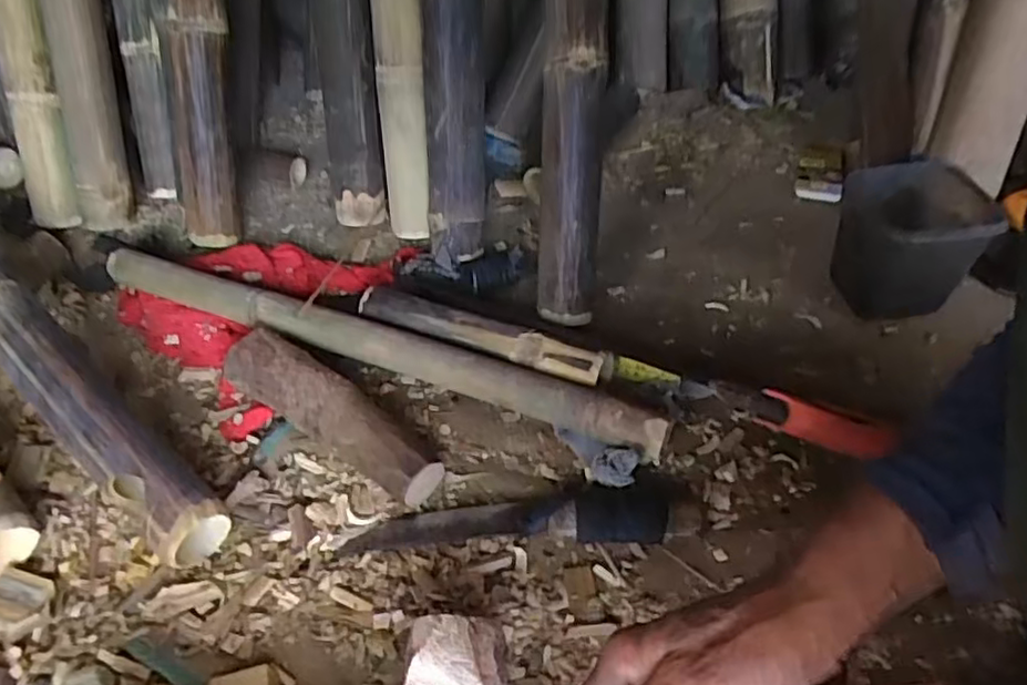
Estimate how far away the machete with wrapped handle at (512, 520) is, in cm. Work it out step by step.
Edge pixels: (349, 538), (700, 522)
Actual size ≈ 30.2 cm
Apparent size = sqrt((700 - 349)^2 + (538 - 522)^2) = 351 px
Focal length ≈ 710 px
Distance = focal length * actual size / apparent size = 710 * 30.2 / 351 = 61.1 cm
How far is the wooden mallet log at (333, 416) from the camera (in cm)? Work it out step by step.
Edge pixels: (233, 343), (439, 485)
Actual size ≈ 24.2 cm
Apparent size = sqrt((439 - 233)^2 + (485 - 343)^2) = 250 px
Distance = focal length * actual size / apparent size = 710 * 24.2 / 250 = 68.7 cm
